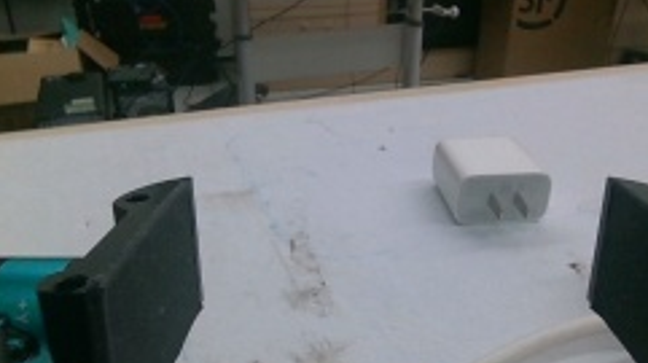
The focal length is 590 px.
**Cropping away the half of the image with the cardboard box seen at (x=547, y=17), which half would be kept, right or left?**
left

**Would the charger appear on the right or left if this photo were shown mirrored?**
left

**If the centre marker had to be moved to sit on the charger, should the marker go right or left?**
right

